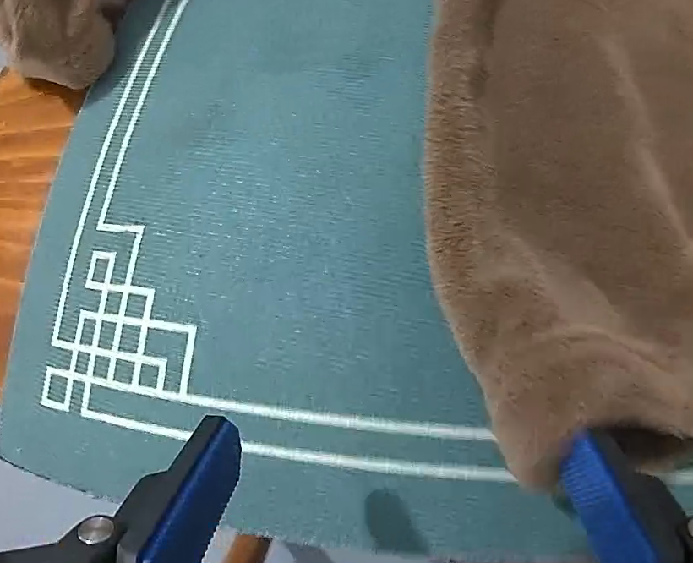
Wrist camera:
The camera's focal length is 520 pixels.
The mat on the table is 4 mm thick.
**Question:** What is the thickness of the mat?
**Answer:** 4 mm

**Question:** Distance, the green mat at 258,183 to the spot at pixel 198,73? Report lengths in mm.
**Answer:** 75 mm.

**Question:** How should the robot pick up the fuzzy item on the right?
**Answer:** Pinch a fold or edge and lift gently.

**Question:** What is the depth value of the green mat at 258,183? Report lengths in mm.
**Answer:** 208 mm.

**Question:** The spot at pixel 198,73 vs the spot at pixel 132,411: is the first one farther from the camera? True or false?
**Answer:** True.

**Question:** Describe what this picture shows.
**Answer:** A gripper with blue-padded fingers reaches over a teal mat with a white geometric line border, where soft brown plush fabric lies on the right and more brown fuzzy material shows at the top left.

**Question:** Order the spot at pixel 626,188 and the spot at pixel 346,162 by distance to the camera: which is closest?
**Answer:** The spot at pixel 626,188.

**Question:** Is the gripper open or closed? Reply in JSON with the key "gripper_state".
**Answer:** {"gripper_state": "open"}

